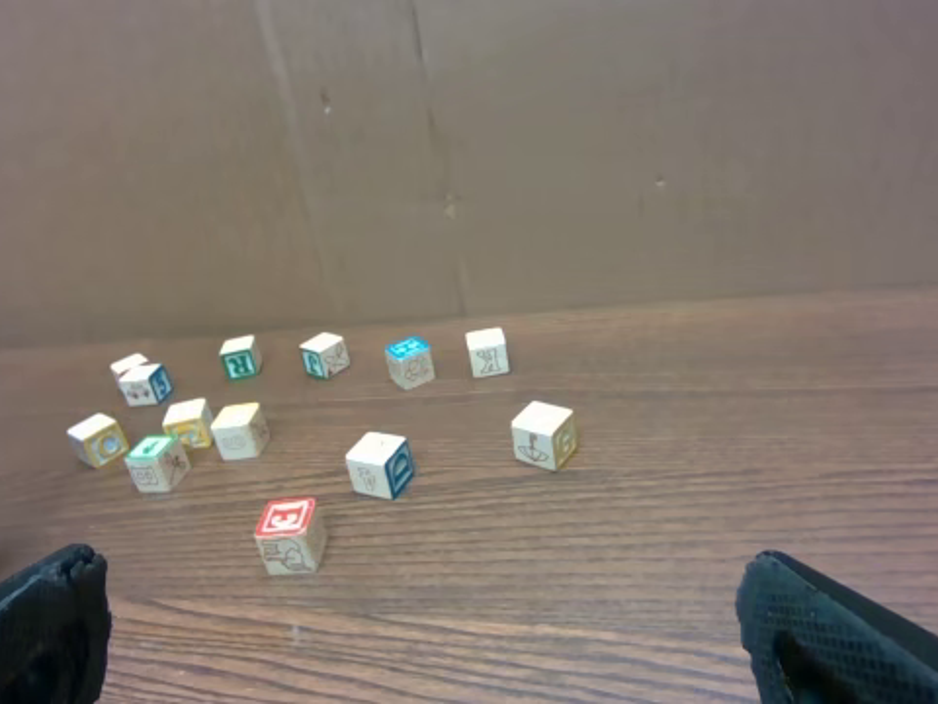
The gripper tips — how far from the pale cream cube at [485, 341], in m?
0.427 m
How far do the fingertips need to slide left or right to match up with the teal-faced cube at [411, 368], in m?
left: 0.025 m
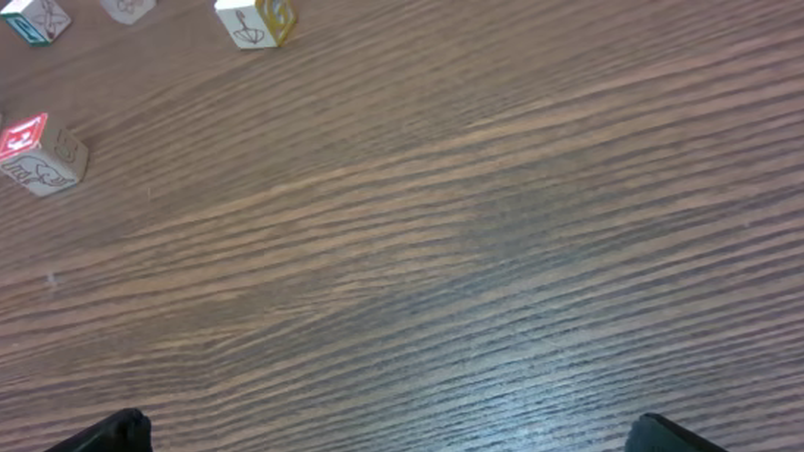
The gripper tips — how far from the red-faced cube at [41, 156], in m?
0.270 m
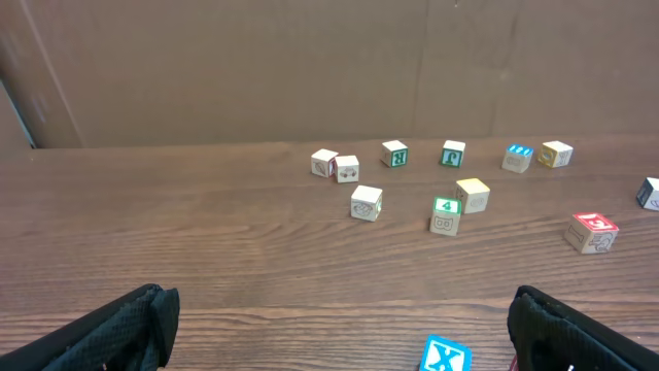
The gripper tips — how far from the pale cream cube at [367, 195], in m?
0.305 m
